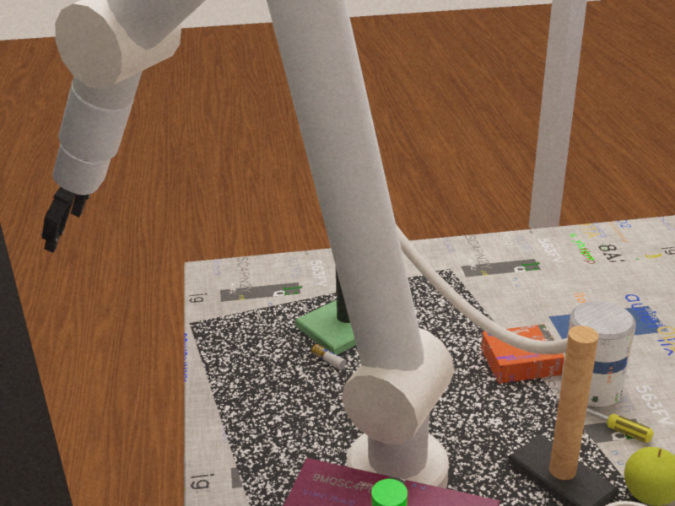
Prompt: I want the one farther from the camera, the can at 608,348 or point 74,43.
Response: can at 608,348

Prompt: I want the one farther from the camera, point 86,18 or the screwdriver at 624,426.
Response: screwdriver at 624,426

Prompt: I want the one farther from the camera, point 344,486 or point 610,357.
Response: point 610,357

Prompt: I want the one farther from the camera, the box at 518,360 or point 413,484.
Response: box at 518,360

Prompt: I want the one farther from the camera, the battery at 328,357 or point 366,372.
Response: battery at 328,357

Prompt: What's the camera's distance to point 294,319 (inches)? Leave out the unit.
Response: 48.6

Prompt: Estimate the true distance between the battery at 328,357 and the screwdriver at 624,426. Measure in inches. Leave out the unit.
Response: 14.5

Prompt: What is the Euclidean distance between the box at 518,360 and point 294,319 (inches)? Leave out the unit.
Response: 12.5

